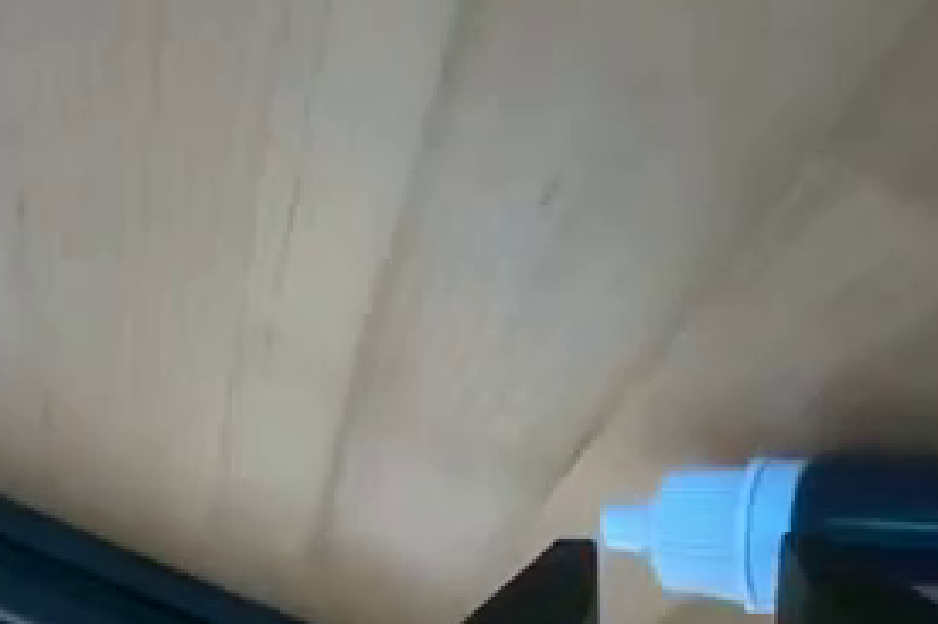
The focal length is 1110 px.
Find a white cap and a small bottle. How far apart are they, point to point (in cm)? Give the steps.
White cap: pixel (707, 530), depth ≈ 12.1 cm
Small bottle: pixel (929, 520), depth ≈ 10.8 cm
Offset across the image ≈ 2.0 cm
Depth offset = 12.1 − 10.8 = 1.3 cm
Distance = √(offset across the image² + depth offset²) = √(2.0² + 1.3²) = 2.4 cm
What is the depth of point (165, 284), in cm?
13.5
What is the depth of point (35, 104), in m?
0.12
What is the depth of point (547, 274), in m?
0.11
